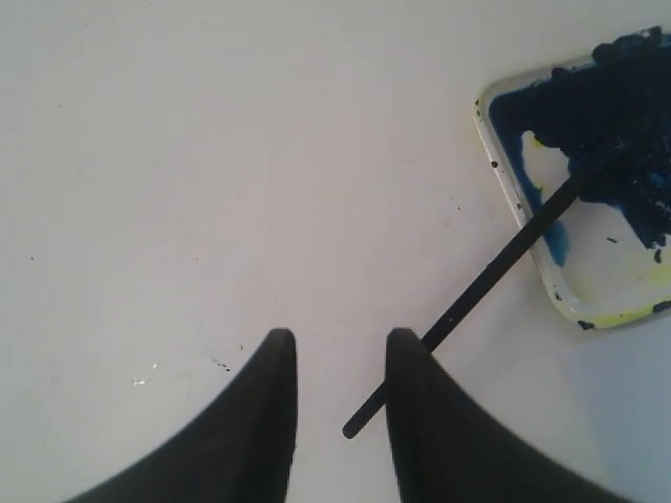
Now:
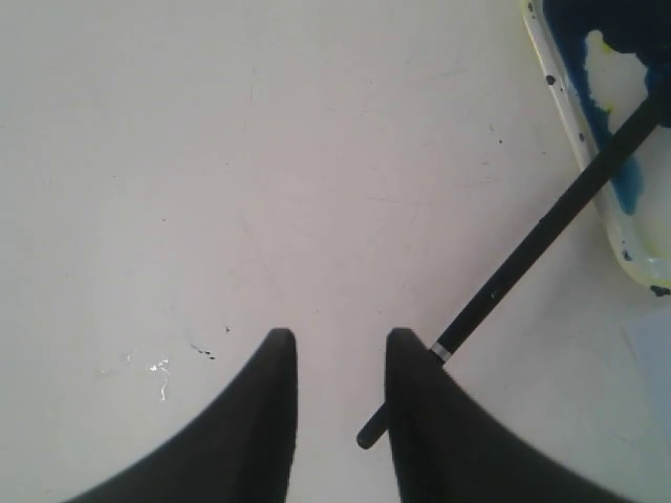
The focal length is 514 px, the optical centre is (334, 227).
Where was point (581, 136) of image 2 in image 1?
[519, 205]
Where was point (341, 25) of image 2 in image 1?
[339, 120]
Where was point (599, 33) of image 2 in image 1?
[531, 132]
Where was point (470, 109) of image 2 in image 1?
[435, 183]
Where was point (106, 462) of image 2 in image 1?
[133, 457]
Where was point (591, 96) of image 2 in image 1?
[527, 177]
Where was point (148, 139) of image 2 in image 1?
[189, 197]
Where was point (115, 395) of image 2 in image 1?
[146, 399]
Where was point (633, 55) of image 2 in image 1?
[558, 148]
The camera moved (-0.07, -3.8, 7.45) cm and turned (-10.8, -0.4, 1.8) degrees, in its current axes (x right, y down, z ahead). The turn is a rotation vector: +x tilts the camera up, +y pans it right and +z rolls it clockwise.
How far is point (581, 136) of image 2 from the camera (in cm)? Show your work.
Same point in image 1: (519, 205)
Lens distortion: small
Corrected for the turn = (519, 205) rotated by (10.8, 0.4, -1.8) degrees = (526, 100)
Shift in x = 526 - 581 = -55 px
Pixels from centre = 526 - 334 = 192 px
Depth = (focal length * move right - pixels from centre * move ahead) / shift = (514 * (-0.07) - 192 * 7.45) / (-55) = (-35.98 - 1430.4) / (-55) = -1466.38 / (-55) = 26.7 cm
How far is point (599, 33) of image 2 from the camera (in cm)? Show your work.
Same point in image 1: (531, 132)
Lens distortion: small
Corrected for the turn = (531, 132) rotated by (10.8, 0.4, -1.8) degrees = (542, 20)
Shift in x = 542 - 599 = -57 px
Pixels from centre = 542 - 334 = 208 px
Depth = (focal length * move right - pixels from centre * move ahead) / shift = (514 * (-0.07) - 208 * 7.45) / (-57) = (-35.98 - 1549.6) / (-57) = -1585.58 / (-57) = 27.8 cm
